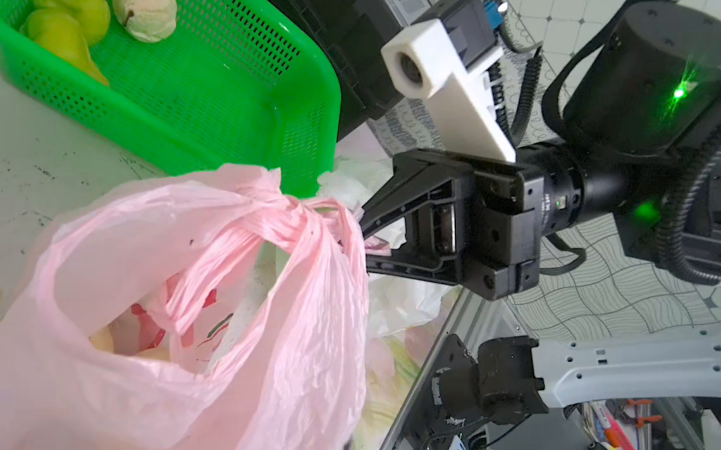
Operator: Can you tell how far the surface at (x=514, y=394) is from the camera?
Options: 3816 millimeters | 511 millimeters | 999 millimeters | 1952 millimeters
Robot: 511 millimeters
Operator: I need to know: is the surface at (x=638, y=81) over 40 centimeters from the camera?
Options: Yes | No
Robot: No
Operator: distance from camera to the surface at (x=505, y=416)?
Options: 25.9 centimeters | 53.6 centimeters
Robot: 53.6 centimeters
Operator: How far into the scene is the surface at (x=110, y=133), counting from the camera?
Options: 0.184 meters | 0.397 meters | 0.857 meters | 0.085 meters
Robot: 0.397 meters
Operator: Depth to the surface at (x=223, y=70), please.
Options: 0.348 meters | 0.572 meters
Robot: 0.572 meters
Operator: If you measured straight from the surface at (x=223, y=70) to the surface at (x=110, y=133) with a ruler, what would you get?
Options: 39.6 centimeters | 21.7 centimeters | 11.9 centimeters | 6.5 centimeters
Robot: 21.7 centimeters
